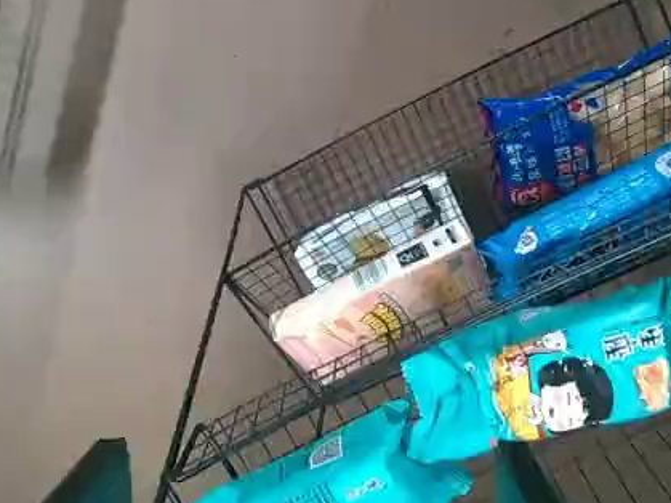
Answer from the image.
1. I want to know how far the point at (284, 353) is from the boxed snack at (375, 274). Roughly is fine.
That's roughly 9 cm.
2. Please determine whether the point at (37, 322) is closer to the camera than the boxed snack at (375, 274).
nope
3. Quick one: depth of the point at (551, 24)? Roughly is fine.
It's about 57 cm away.
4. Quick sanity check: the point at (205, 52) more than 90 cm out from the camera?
nope
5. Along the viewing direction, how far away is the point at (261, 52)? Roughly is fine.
Looks like 60 cm.
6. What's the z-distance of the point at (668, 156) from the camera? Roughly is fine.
About 41 cm from the camera.
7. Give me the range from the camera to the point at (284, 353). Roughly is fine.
The depth is 45 cm.
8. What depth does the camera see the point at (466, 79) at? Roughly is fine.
Roughly 59 cm from the viewpoint.
